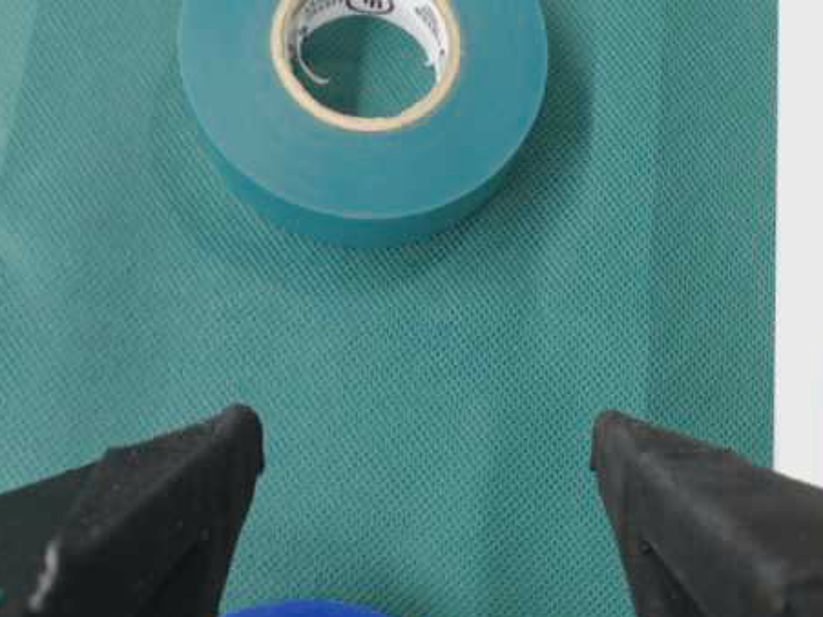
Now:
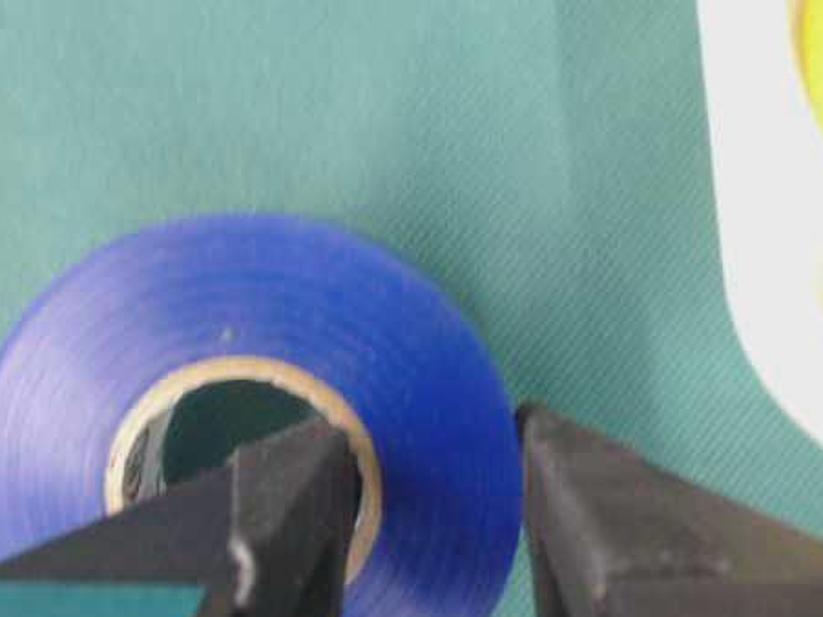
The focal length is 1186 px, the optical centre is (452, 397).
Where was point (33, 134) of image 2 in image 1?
hidden
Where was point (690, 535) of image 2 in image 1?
on the gripper
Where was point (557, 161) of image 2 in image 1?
hidden
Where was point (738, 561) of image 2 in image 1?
on the gripper
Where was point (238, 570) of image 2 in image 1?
on the gripper
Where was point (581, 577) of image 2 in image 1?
on the gripper
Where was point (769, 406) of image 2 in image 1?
out of view
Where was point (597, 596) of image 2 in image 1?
on the gripper
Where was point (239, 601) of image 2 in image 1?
on the gripper
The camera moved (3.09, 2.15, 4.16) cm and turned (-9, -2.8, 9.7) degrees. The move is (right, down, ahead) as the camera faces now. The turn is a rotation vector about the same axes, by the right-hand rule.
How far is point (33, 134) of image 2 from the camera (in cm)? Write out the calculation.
Same point in image 1: hidden, so can't triangulate
Estimated depth ≈ 18.9 cm
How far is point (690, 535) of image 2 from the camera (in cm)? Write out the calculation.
Same point in image 1: it moves with the camera, so can't triangulate
Estimated depth ≈ 10.1 cm
